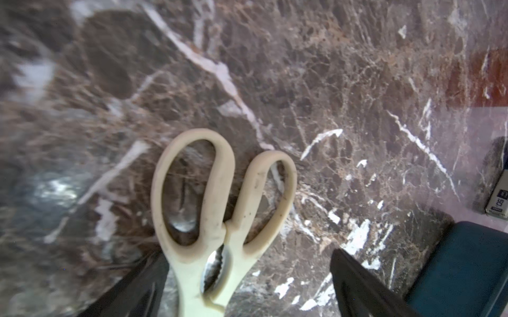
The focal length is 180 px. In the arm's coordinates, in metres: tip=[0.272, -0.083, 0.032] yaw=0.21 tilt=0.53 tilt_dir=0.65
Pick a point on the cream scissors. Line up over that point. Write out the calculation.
Cream scissors: pixel (216, 227)
Going straight down, the gripper lands at: (237, 241)
Offset right in the image ≈ -0.013 m
Offset up in the image ≈ 0.014 m
Image right, in the arm's axes = (cos(yaw), sin(yaw)) = (cos(0.21), sin(0.21)) = (0.978, 0.208)
Image up, in the arm's axes = (-sin(yaw), cos(yaw)) = (-0.208, 0.978)
Move = offset right * image right + offset up * image up = -0.013 * (0.978, 0.208) + 0.014 * (-0.208, 0.978) = (-0.016, 0.011) m
Goal = tip + move = (0.272, -0.083) + (-0.016, 0.011) = (0.256, -0.072) m
Length of the move = sqrt((-0.016)^2 + 0.011^2) = 0.019 m
Lined up before the move (within 0.02 m)? 0.019 < 0.02, so yes
